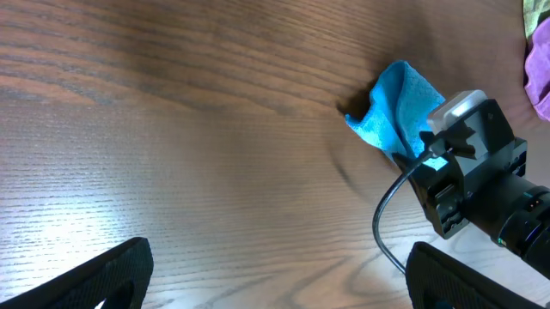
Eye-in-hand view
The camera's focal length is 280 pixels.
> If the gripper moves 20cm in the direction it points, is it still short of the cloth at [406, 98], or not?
yes
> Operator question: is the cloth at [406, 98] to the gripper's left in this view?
no
